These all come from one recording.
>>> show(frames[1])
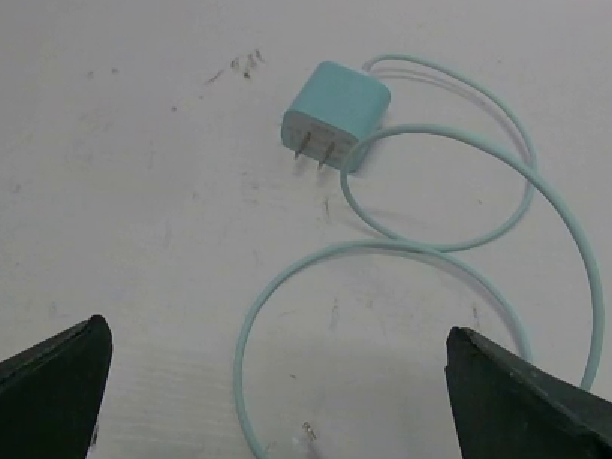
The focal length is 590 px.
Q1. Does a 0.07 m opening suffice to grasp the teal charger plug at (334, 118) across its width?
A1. Yep.

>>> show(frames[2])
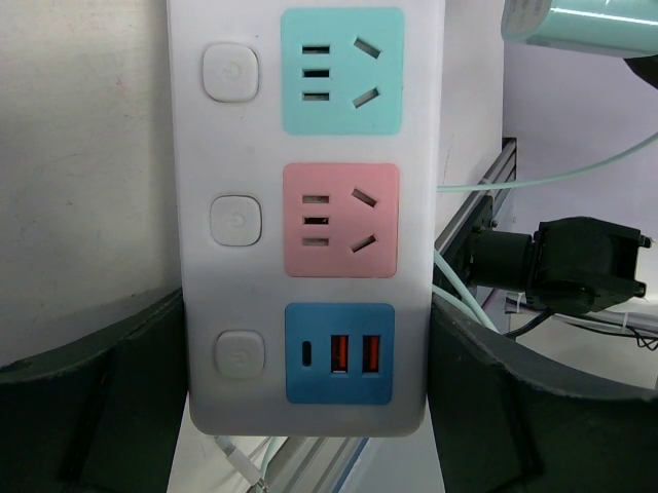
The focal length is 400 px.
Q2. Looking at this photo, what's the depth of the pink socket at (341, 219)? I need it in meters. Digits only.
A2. 0.114

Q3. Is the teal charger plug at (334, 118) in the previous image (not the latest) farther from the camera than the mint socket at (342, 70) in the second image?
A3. Yep.

